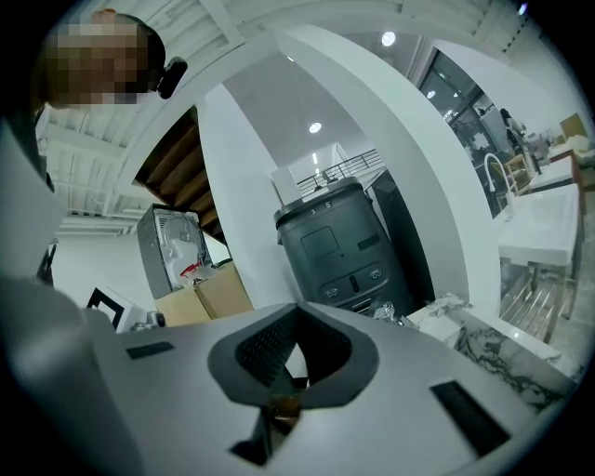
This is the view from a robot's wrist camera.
Question: How far is point 281,282 from point 290,148, in centimeters?
Answer: 506.2

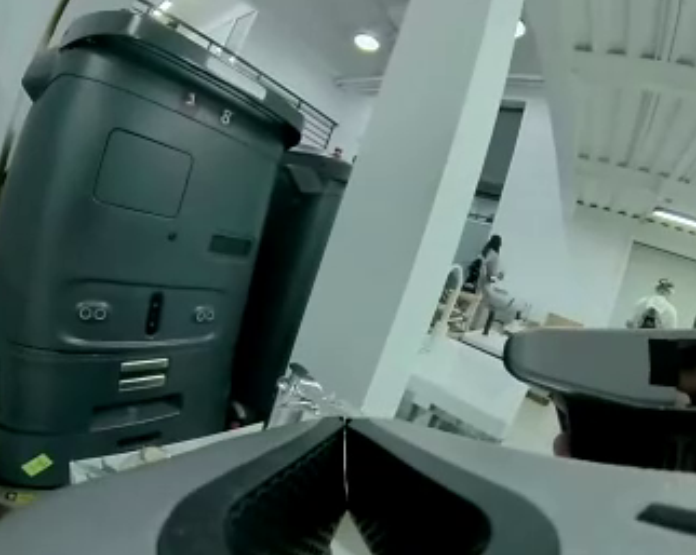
Question: How far is point 504,260 from point 597,240, in centimeters?
Answer: 165.8

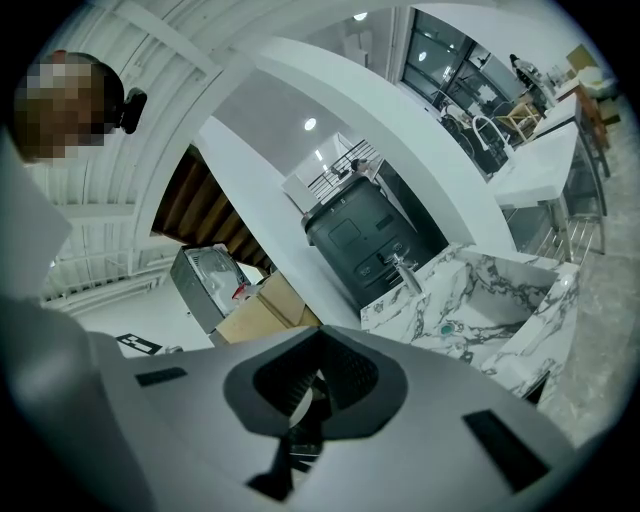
Question: How far is point 406,154 from point 380,123, in centimeters?
Answer: 16.6

